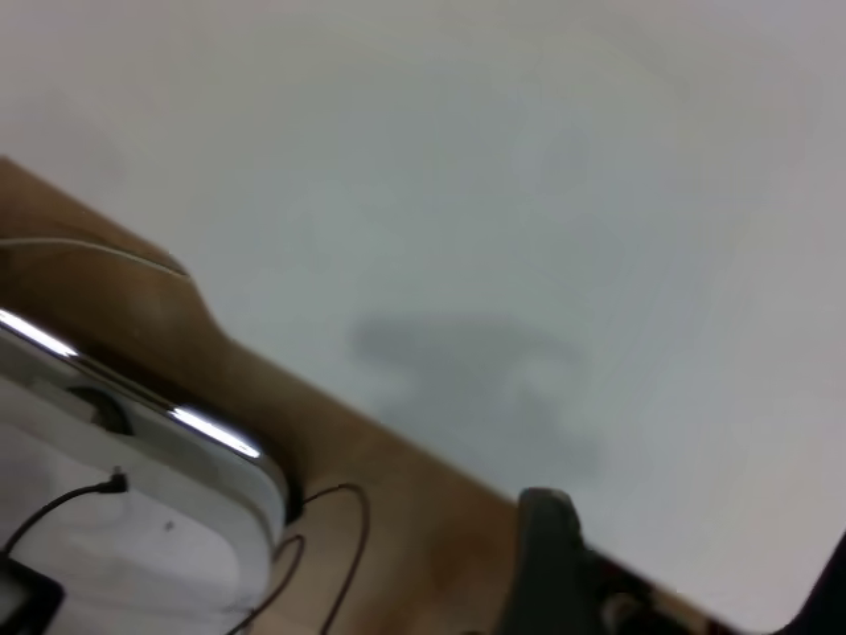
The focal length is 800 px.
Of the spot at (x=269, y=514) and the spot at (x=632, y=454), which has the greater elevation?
the spot at (x=269, y=514)

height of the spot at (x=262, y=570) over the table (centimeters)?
1.9 cm

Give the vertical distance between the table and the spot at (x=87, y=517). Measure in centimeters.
1.6 cm

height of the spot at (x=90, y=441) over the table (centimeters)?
1.7 cm

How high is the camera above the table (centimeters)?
47.7 cm

